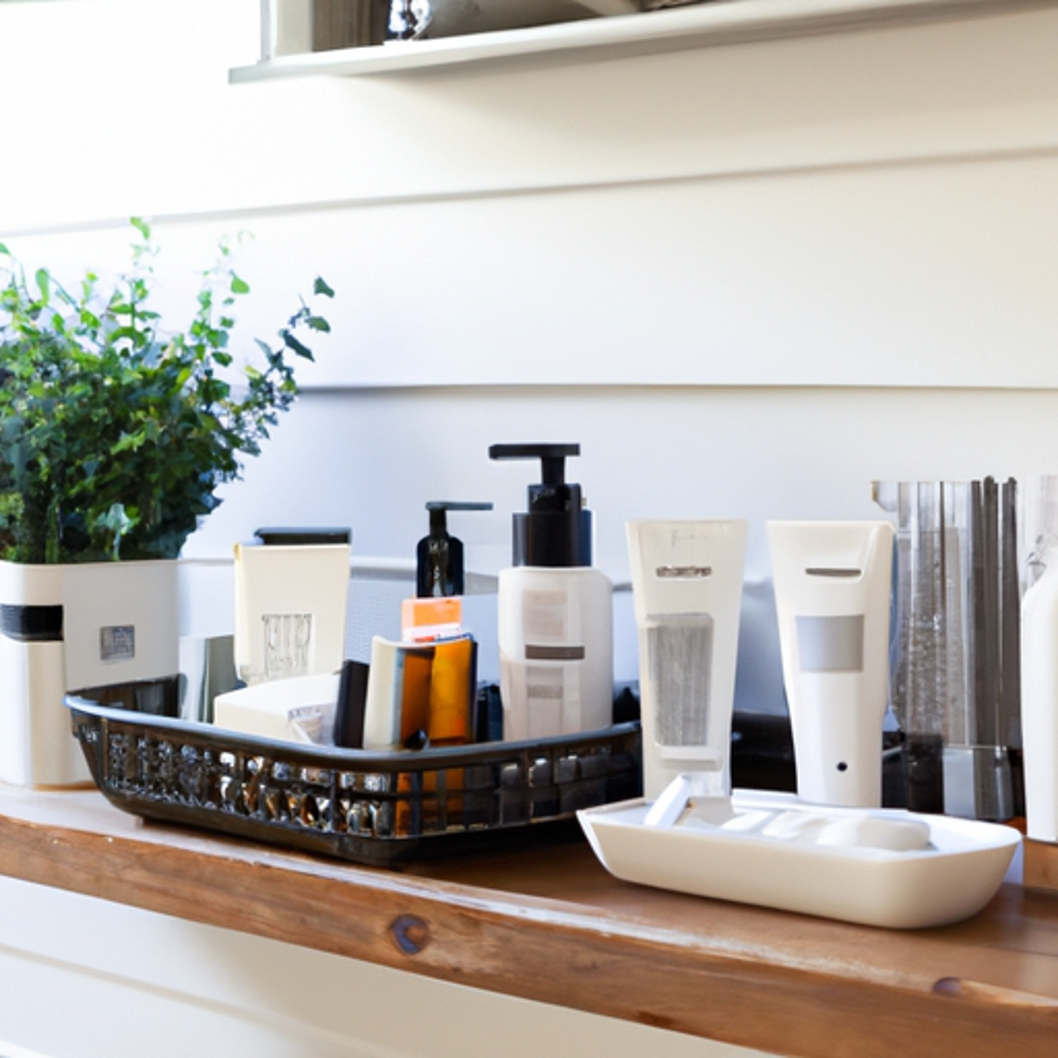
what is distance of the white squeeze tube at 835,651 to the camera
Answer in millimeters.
That's 1072 mm.
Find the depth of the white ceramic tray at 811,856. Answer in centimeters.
Close to 96.2 cm.
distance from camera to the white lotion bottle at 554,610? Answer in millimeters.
Looks like 1126 mm.
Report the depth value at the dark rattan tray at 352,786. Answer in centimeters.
Estimated at 105.0 cm.
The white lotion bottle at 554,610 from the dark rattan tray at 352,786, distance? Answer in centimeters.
The distance is about 15.5 cm.
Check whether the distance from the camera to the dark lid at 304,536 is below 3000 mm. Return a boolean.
true
